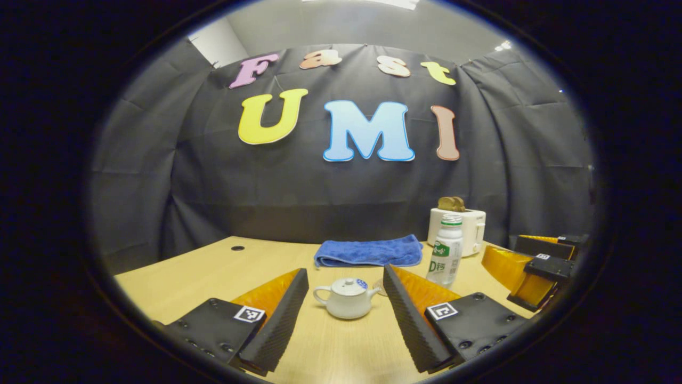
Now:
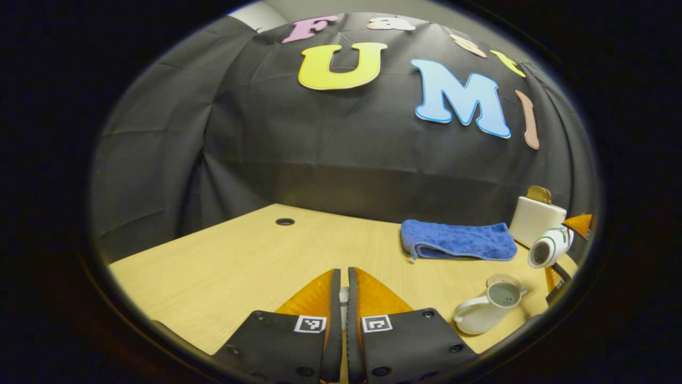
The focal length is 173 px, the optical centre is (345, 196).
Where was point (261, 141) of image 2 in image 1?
[215, 187]
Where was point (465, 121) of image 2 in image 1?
[366, 155]
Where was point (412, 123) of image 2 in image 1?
[322, 165]
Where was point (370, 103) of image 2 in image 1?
[292, 151]
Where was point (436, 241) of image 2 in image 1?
[335, 254]
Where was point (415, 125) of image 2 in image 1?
[324, 167]
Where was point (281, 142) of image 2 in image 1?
[229, 188]
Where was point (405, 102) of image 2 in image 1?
[318, 146]
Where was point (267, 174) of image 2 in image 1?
[222, 213]
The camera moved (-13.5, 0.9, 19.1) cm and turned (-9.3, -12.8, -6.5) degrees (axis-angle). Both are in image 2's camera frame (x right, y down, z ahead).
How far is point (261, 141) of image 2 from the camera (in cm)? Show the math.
Same point in image 1: (215, 187)
Lens distortion: too large to triangulate
Depth ≈ 57.0 cm
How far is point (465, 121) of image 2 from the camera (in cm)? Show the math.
Same point in image 1: (366, 155)
Lens distortion: too large to triangulate
Depth ≈ 42.1 cm
